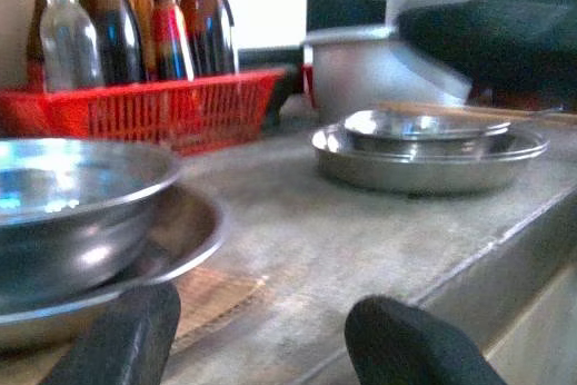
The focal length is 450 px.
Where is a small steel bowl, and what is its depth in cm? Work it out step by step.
Pixel: (414, 135)
Opposite edges: (345, 129), (495, 140)
Size in pixels = sqrt((495 - 345)^2 + (140 - 129)^2) = 150 px
Physical size: about 11.6 cm
Depth = focal length * physical size / size in pixels = 450 * 11.6 / 150 = 34.8 cm
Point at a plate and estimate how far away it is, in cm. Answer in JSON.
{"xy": [187, 229], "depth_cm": 23.3}
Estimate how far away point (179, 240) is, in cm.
23.4
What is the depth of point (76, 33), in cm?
42.5
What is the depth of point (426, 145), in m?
0.348
